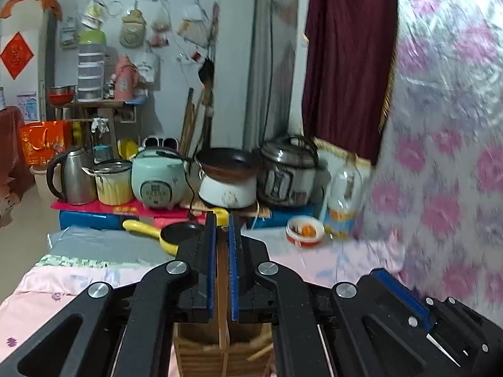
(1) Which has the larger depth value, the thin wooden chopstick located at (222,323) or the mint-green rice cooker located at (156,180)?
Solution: The mint-green rice cooker
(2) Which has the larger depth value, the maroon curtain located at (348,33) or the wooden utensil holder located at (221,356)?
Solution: The maroon curtain
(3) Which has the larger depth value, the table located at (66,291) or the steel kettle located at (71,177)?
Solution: The steel kettle
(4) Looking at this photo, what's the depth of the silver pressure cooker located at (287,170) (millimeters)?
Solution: About 916 mm
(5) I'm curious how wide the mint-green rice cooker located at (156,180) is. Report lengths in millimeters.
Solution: About 200 mm
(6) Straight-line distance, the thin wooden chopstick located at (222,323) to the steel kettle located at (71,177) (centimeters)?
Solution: About 83.3 cm
